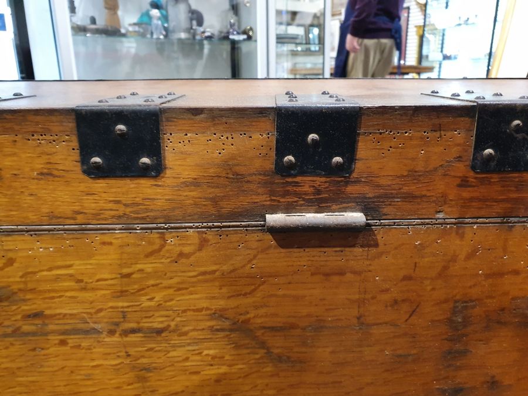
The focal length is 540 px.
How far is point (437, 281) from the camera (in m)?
1.596
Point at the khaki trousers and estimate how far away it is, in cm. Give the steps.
Position in the image: (372, 58)
Edge pixels: (347, 73), (393, 46)
Size in pixels = √((393 - 347)² + (73 - 46)²) = 53 px
Actual size ≈ 38.0 cm
Depth = focal length · actual size / size in pixels = 540 · 38.0 / 53 = 387.2 cm
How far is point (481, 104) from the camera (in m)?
1.471
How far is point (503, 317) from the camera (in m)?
1.630
